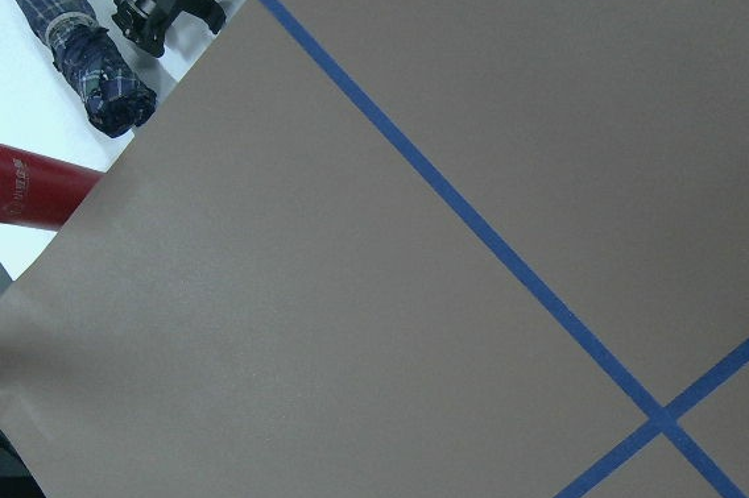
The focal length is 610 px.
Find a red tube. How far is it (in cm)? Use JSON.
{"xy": [42, 190], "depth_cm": 50.3}
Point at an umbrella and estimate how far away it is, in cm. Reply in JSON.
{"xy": [119, 100], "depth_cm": 53.9}
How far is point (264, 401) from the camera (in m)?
0.437
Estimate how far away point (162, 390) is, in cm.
46.1
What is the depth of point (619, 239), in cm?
36.8
